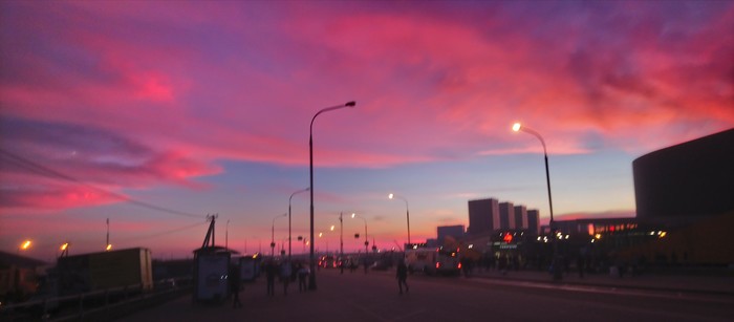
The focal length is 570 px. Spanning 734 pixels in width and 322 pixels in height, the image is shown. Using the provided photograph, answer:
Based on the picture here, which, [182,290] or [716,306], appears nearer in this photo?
[716,306]

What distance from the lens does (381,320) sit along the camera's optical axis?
654 inches

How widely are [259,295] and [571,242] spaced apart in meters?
50.3

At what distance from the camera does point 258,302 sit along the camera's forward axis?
26000 millimetres

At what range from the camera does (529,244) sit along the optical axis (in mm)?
67688

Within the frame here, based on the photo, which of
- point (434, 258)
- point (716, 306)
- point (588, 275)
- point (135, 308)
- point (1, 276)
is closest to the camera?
point (716, 306)

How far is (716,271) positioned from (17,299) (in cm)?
3930

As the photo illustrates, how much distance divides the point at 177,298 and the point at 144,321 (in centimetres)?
1453

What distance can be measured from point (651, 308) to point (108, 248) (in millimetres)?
75371

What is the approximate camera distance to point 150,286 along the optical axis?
32.0 metres

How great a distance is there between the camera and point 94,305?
25.3 meters

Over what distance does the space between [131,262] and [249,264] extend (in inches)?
709

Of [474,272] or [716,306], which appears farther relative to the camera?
[474,272]

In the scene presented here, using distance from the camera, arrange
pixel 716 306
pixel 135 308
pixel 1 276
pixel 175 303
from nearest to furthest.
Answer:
pixel 716 306 → pixel 135 308 → pixel 175 303 → pixel 1 276

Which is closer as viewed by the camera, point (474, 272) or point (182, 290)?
point (182, 290)

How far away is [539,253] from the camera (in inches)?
2467

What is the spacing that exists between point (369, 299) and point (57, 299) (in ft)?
41.3

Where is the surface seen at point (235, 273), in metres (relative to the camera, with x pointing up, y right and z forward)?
(-4.74, -5.55, 24.06)

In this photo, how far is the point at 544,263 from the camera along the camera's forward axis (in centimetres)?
5309

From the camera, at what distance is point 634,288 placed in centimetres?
2820

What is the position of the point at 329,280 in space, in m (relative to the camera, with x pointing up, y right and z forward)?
(-9.90, -3.08, 47.22)

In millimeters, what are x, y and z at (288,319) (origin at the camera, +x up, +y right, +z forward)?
(-4943, -2439, 17797)

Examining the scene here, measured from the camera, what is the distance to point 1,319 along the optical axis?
15508 mm
